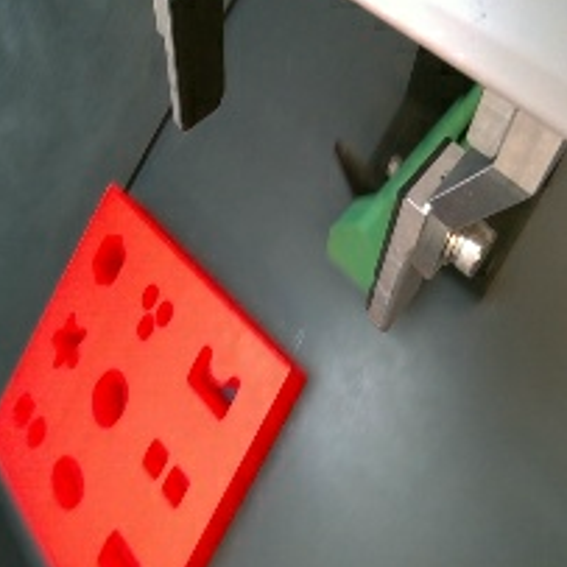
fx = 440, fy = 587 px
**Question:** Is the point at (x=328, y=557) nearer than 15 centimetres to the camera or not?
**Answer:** no

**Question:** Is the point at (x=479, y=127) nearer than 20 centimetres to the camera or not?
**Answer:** yes

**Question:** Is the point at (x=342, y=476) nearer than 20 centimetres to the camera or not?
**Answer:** no

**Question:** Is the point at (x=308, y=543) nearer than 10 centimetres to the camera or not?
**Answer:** no

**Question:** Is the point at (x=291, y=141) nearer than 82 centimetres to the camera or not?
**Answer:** yes

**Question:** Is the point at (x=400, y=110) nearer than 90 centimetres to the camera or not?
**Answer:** yes

